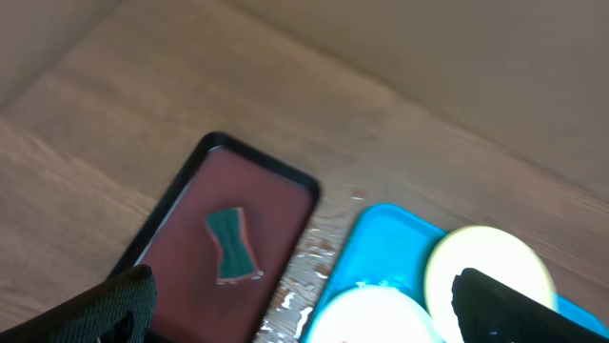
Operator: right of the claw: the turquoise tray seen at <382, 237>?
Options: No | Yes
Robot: Yes
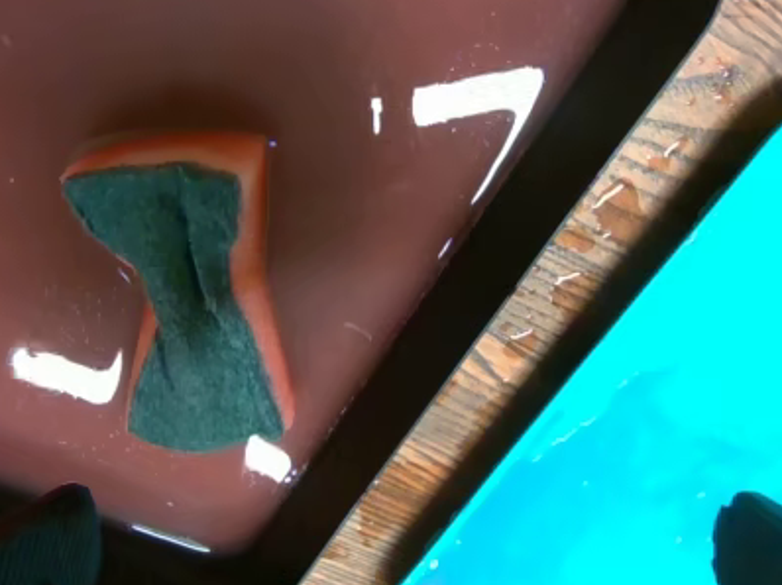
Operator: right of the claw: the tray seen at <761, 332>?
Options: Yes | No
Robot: Yes
